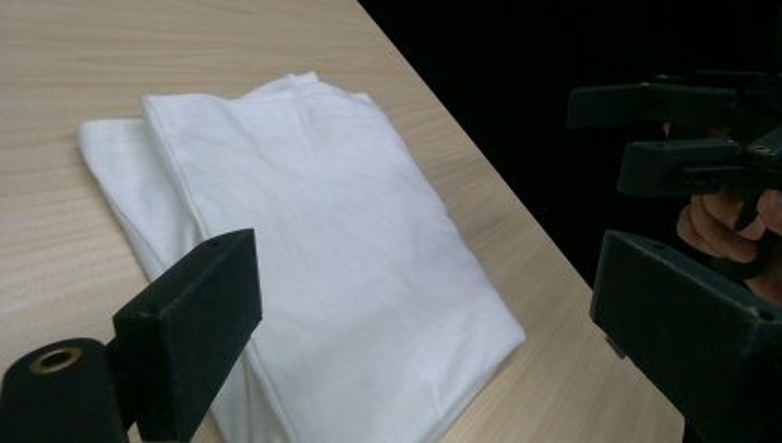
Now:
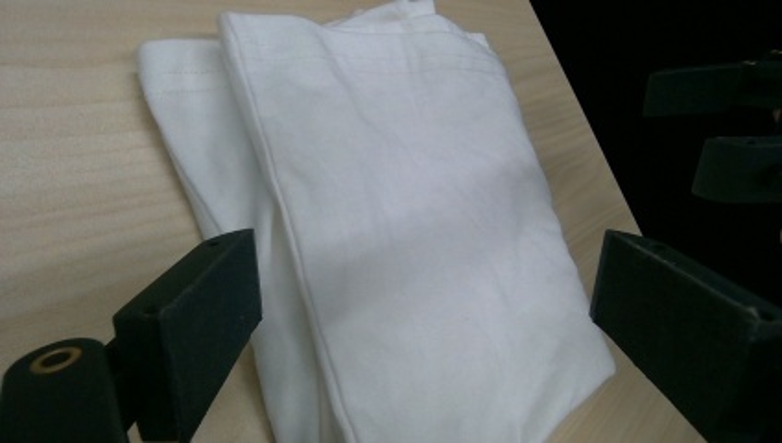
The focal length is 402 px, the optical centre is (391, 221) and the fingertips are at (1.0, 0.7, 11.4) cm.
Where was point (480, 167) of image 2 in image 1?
[372, 187]
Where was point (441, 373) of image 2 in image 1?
[353, 342]
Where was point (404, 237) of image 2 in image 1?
[309, 241]
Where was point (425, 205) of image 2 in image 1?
[325, 218]
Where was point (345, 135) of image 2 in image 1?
[249, 170]
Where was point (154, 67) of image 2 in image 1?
[91, 138]
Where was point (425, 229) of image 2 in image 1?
[327, 236]
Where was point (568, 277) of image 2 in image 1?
[469, 267]
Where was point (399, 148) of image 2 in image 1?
[299, 179]
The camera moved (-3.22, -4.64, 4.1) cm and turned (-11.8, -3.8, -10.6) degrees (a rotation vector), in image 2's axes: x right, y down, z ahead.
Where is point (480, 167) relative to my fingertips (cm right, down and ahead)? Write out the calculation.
In image 1: (372, 187)
Lens distortion: small
Corrected for the turn = (372, 187) rotated by (11.8, 3.8, 10.6) degrees = (413, 101)
Parallax in x = 413 - 480 = -67 px
Pixels from centre = 413 - 391 = 22 px
Depth = (focal length * move right - pixels from centre * move ahead) / parallax = (402 * (-3.22) - 22 * 4.1) / (-67) = (-1294.44 - 90.2) / (-67) = -1384.64 / (-67) = 20.7 cm
Right of the camera = (x - centre x) * depth / focal length = (480 - 391) * 20.7 / 402 = 4.6 cm
Down from the camera = (y - centre y) * depth / focal length = (167 - 221) * 20.7 / 402 = -2.8 cm
From the fingertips = (right, down, depth) - fingertips = (4.6, -2.8, 20.7) - (1.0, 0.7, 11.4) = (3.6, -3.5, 9.3) cm
Between the fingers? no
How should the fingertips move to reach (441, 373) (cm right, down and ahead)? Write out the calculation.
In image 1: (353, 342)
Lens distortion: small
Corrected for the turn = (353, 342) rotated by (11.8, 3.8, 10.6) degrees = (367, 250)
Parallax in y = 250 - 373 = -123 px
Pixels from centre = 250 - 221 = 29 px
Depth = (focal length * move down - pixels from centre * move ahead) / parallax = (402 * (-4.64) - 29 * 4.1) / (-123) = (-1865.28 - 118.9) / (-123) = -1984.18 / (-123) = 16.1 cm
Right of the camera = (x - centre x) * depth / focal length = (441 - 391) * 16.1 / 402 = 2.0 cm
Down from the camera = (y - centre y) * depth / focal length = (373 - 221) * 16.1 / 402 = 6.1 cm
From the fingertips = (right, down, depth) - fingertips = (2.0, 6.1, 16.1) - (1.0, 0.7, 11.4) = (1.0, 5.4, 4.7) cm
Between the fingers? no
